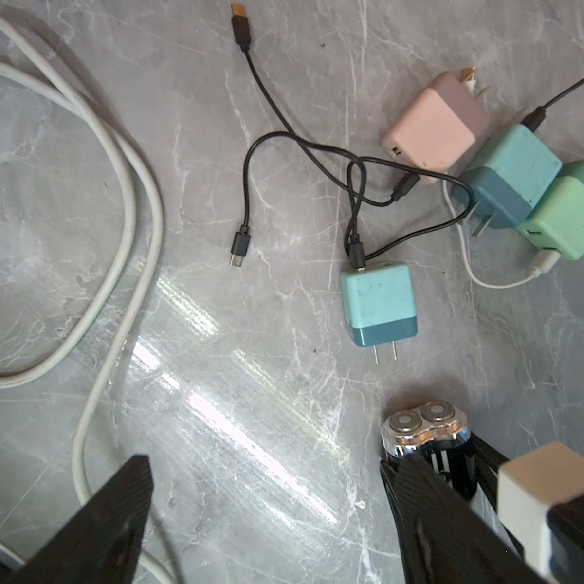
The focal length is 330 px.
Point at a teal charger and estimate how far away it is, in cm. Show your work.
Pixel: (380, 307)
Edge pixels: (372, 264), (385, 343)
Span in the image = sqrt((385 - 372)^2 + (343 - 264)^2) = 80 px
Physical span: about 4.7 cm
Depth = focal length * physical span / span in the image = 330 * 4.7 / 80 = 19.4 cm
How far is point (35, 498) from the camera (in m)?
0.239
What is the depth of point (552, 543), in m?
0.118
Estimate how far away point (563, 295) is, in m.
0.235
